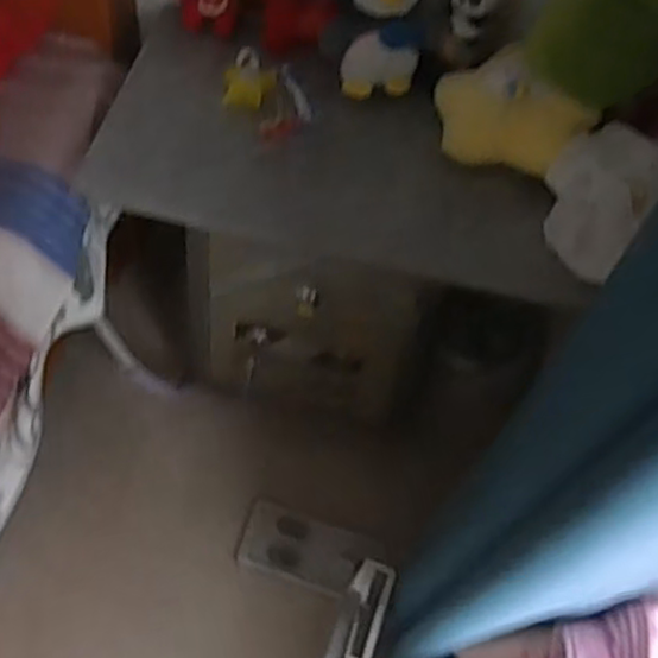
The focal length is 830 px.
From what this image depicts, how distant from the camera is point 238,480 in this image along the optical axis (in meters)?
1.437

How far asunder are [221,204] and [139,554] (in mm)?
636

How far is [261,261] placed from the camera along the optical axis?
3.797ft

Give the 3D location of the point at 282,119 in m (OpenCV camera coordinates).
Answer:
(-0.069, -0.310, 1.201)

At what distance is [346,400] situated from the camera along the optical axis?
4.544 feet

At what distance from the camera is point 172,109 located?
1149 mm

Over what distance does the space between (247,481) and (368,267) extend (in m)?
0.490

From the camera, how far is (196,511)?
1424mm

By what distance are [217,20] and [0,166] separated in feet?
1.354

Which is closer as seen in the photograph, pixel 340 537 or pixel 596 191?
pixel 596 191

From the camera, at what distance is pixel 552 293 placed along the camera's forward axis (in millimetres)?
1087

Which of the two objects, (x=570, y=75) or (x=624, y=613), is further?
(x=570, y=75)

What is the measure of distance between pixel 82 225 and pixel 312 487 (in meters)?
0.597

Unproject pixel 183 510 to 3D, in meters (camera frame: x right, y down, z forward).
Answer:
(-0.249, 0.306, 1.420)

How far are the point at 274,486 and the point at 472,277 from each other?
21.57 inches

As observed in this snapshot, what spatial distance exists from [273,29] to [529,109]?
388mm

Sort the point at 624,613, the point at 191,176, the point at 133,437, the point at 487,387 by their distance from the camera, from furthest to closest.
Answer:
1. the point at 487,387
2. the point at 133,437
3. the point at 191,176
4. the point at 624,613

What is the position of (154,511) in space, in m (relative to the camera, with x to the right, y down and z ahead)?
(-0.298, 0.309, 1.418)

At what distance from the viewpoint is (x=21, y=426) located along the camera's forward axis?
1.102 m

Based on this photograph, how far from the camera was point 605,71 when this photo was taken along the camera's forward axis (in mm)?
1115

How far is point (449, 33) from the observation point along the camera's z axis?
3.908 feet

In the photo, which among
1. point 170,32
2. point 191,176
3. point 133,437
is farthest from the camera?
point 133,437
